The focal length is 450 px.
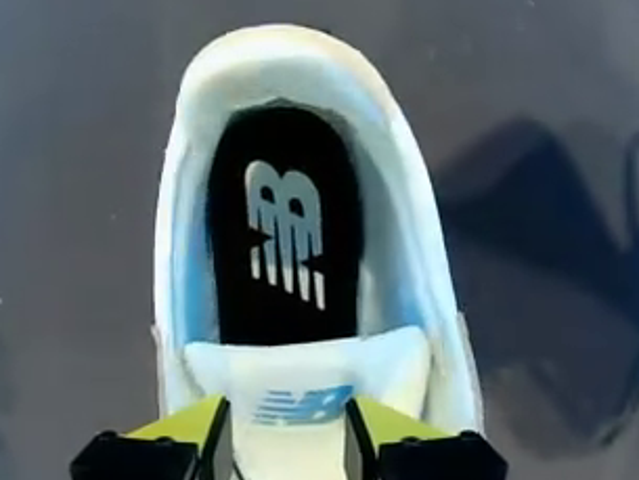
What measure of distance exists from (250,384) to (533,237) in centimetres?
16.1

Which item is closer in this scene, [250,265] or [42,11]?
[250,265]

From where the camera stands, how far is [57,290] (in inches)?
8.48

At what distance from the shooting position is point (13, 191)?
21.4cm

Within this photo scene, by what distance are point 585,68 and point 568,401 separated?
18.3 centimetres

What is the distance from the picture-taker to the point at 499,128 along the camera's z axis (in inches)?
8.01

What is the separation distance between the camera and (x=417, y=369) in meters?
0.118

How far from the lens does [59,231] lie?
0.702ft

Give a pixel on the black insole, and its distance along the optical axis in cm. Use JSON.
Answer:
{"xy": [283, 229], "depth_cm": 16.4}

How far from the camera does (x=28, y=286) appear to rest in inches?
8.51

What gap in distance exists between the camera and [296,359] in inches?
4.39

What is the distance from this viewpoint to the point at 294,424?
0.117 m

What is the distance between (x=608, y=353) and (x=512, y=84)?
0.156 m

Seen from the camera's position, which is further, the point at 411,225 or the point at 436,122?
the point at 436,122

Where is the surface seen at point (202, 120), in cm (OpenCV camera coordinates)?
(-3.0, -3.1, 10.8)

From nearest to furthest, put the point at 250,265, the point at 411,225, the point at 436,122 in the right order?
the point at 411,225, the point at 250,265, the point at 436,122

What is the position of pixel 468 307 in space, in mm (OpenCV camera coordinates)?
(73, 33, 207)

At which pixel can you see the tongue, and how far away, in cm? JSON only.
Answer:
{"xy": [298, 403], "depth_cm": 11.5}

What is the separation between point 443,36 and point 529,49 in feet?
0.159
